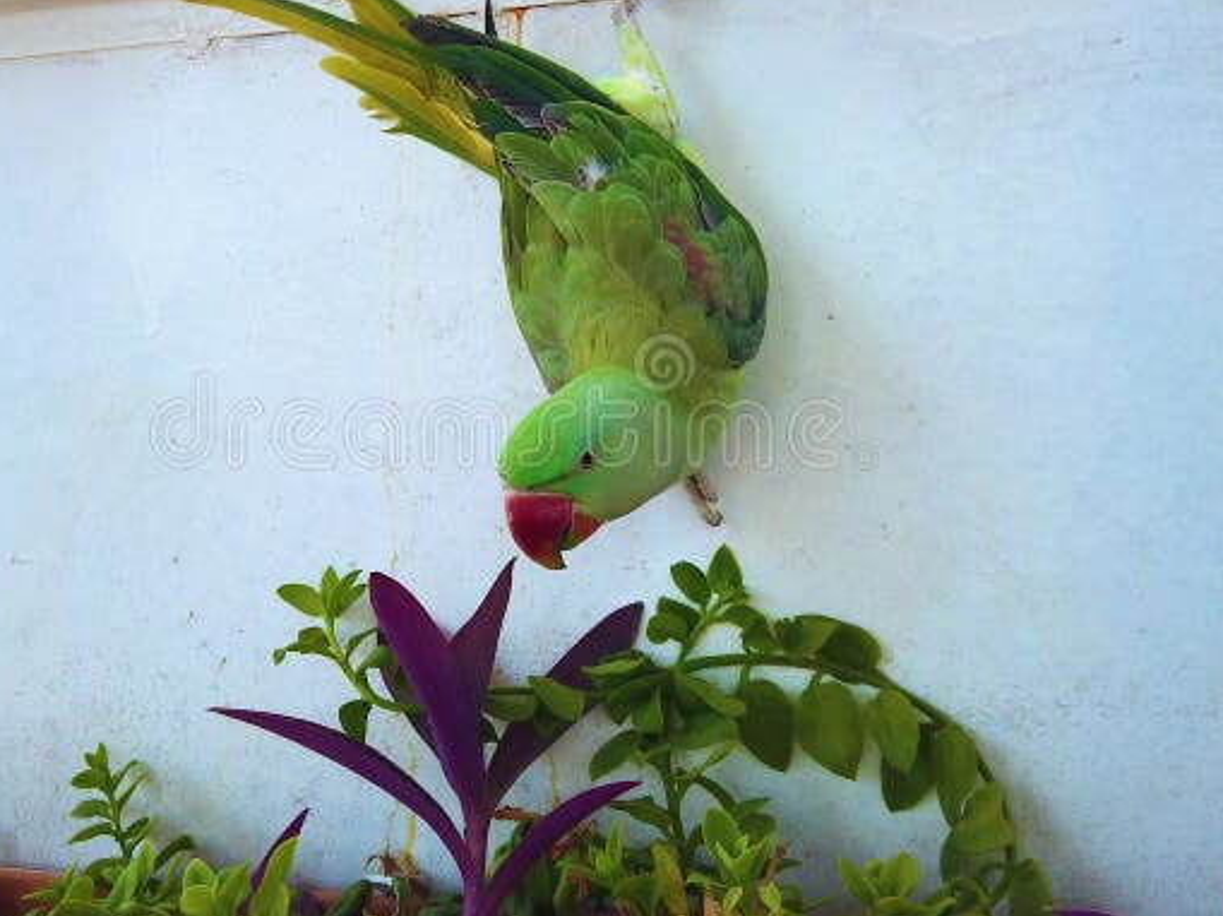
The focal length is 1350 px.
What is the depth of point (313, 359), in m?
0.53
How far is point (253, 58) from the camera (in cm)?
53.4
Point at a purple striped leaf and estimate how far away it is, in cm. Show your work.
Location: (359, 765)
Opposite edges: (215, 708), (464, 842)
Size in the image = sqrt((464 - 215)^2 + (842 - 708)^2) = 283 px
Physical size ≈ 9.5 cm
Depth = focal length * physical size / size in the image = 1350 * 9.5 / 283 = 45.3 cm
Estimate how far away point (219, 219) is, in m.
0.54
